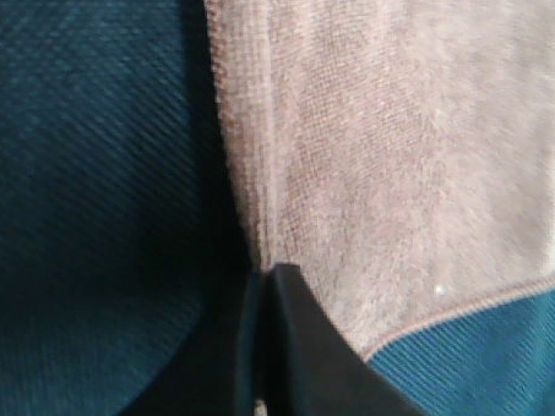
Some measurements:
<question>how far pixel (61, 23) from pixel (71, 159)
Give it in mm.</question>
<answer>Around 24 millimeters.</answer>
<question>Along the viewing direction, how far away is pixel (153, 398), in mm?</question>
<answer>Roughly 75 millimeters.</answer>
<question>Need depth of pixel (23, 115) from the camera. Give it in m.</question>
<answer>It's roughly 0.099 meters from the lens.</answer>
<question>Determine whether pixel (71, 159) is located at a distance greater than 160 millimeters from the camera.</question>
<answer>no</answer>
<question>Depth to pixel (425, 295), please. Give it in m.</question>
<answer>Roughly 0.181 meters from the viewpoint.</answer>
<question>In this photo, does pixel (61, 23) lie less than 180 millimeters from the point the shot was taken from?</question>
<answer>yes</answer>
